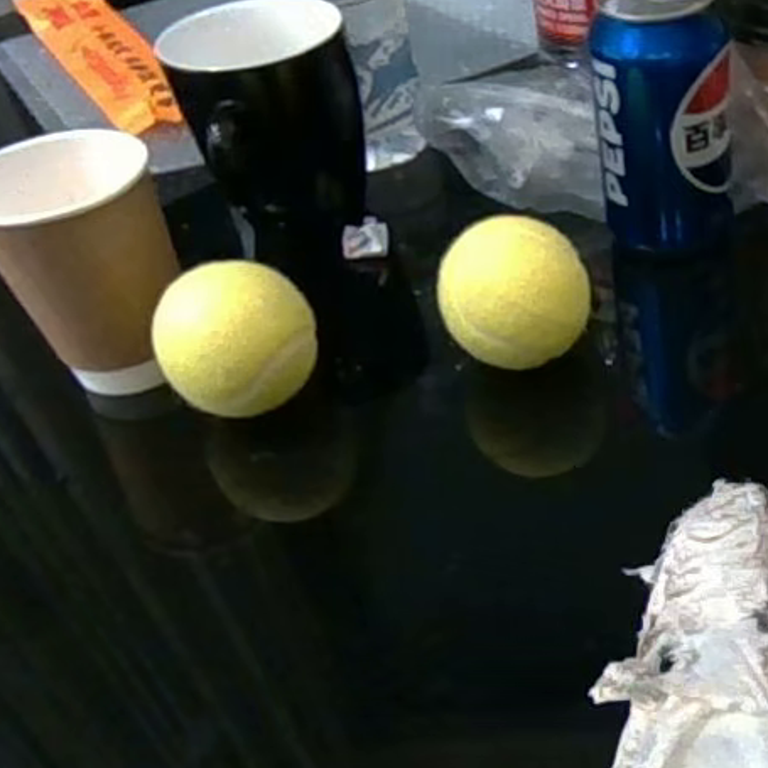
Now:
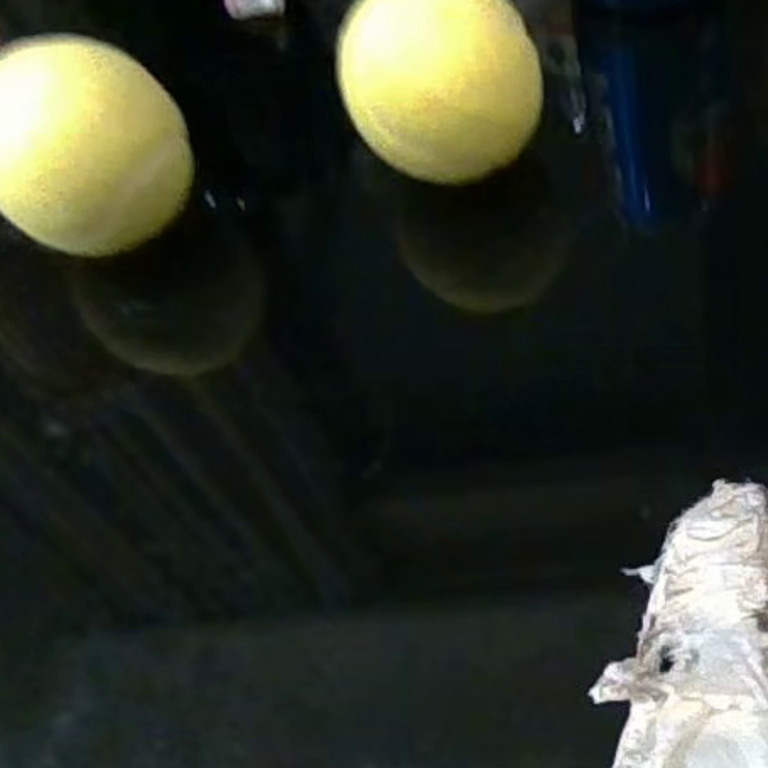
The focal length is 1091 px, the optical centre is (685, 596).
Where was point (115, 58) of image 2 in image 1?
[272, 273]
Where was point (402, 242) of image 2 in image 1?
[475, 415]
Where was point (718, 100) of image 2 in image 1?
[725, 319]
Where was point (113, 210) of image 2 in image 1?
[258, 379]
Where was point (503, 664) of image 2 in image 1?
[550, 712]
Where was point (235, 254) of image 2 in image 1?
[342, 422]
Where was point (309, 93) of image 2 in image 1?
[405, 313]
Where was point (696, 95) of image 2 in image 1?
[708, 315]
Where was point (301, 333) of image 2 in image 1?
[393, 478]
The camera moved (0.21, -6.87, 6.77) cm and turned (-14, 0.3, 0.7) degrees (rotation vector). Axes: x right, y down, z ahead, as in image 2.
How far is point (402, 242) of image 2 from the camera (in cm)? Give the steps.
In image 1: (475, 415)
Lens distortion: small
With the camera's turn undone = (475, 415) rotated by (14, -0.3, -0.7) degrees = (449, 126)
Shift in y = 126 - 242 = -116 px
Pixels from centre = 126 - 596 = -470 px
Depth = (focal length · move down - pixels from centre · move ahead) / shift = (1091 · (-6.87) - (-470) · 6.77) / (-116) = (-7495.17 - (-3181.9)) / (-116) = -4313.27 / (-116) = 37.2 cm
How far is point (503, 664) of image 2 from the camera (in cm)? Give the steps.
In image 1: (550, 712)
Lens distortion: small
With the camera's turn undone = (550, 712) rotated by (14, -0.3, -0.7) degrees = (543, 446)
Shift in y = 446 - 664 = -218 px
Pixels from centre = 446 - 596 = -150 px
Depth = (focal length · move down - pixels from centre · move ahead) / shift = (1091 · (-6.87) - (-150) · 6.77) / (-218) = (-7495.17 - (-1015.5)) / (-218) = -6479.67 / (-218) = 29.7 cm
